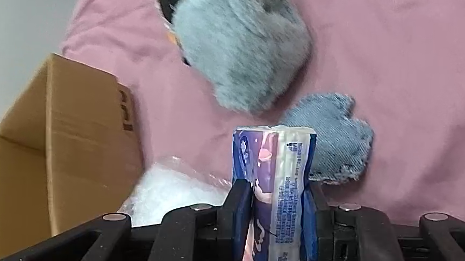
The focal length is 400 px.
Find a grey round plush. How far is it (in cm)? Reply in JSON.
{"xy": [238, 25], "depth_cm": 21.3}
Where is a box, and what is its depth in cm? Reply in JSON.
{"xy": [68, 161], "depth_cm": 25.2}
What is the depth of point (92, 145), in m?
0.280
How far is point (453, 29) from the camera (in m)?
0.199
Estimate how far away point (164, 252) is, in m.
0.073
